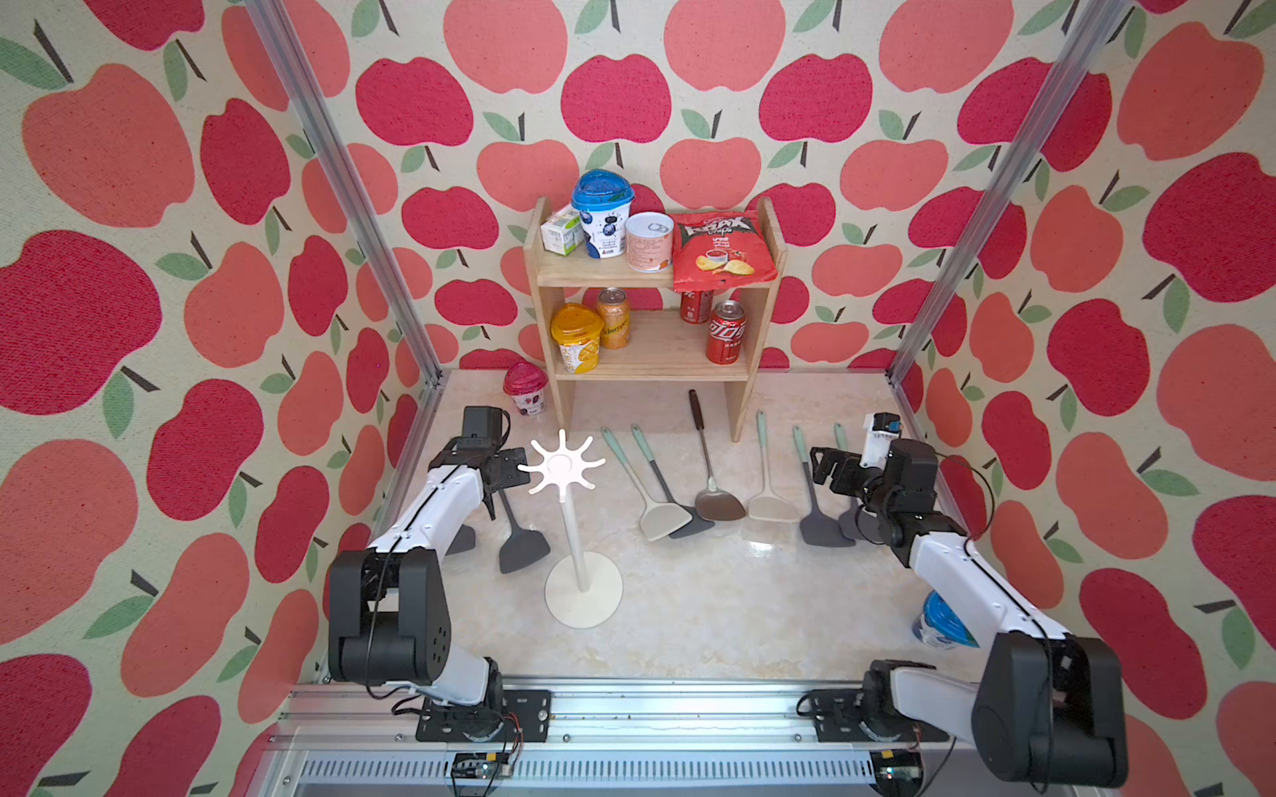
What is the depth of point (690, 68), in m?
0.793
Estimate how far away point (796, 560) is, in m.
0.929
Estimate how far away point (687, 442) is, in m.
1.099
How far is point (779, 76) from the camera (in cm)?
79.8
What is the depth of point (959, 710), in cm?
51.7
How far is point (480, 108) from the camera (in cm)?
82.6
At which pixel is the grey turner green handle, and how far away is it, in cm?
(820, 532), 92.5 cm
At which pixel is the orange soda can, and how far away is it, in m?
(613, 302), 0.903 m
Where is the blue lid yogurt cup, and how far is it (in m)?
(603, 198), 0.750 m
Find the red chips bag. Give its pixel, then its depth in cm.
(710, 252), 76.0 cm
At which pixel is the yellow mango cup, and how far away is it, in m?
(577, 327), 0.866 m
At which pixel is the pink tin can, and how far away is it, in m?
(648, 234), 0.745 m
